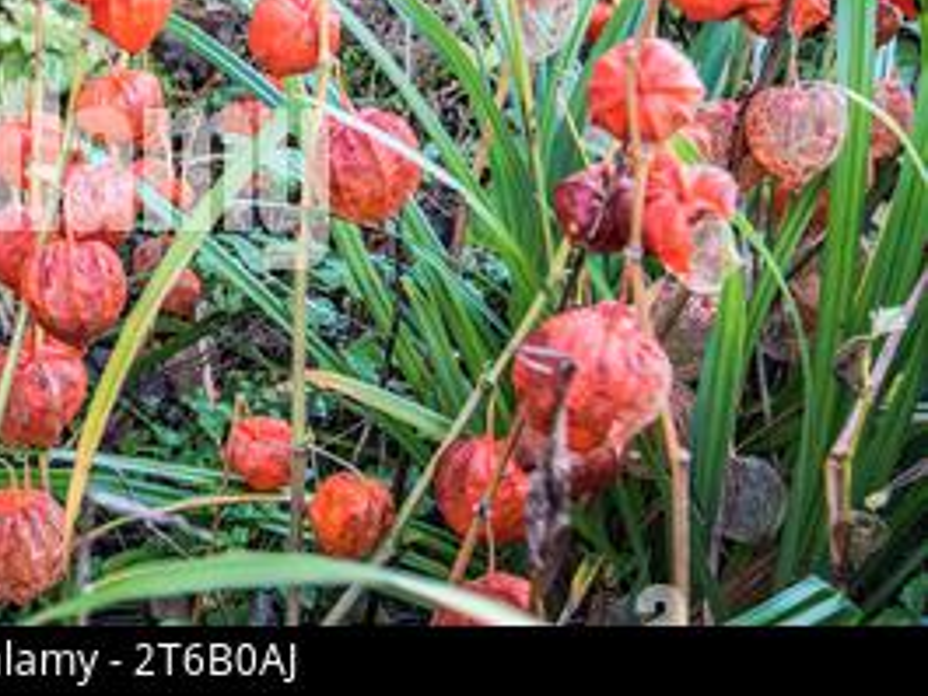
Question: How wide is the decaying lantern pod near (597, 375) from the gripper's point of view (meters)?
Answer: 0.050 metres.

